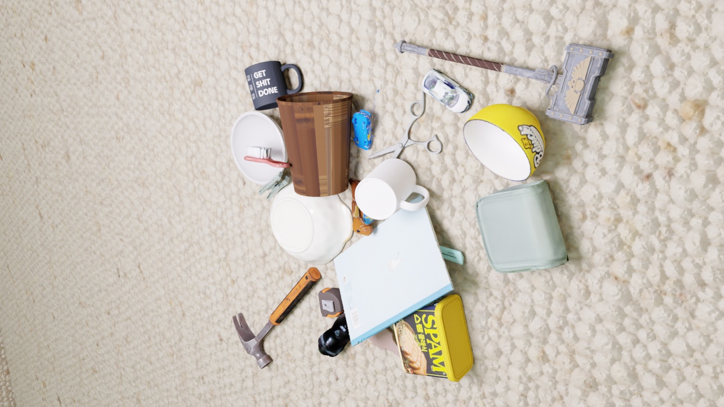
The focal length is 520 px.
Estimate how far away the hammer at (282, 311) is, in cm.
114.8
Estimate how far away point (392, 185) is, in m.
0.82
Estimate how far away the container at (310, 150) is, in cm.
92.6
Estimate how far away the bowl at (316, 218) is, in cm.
103.0
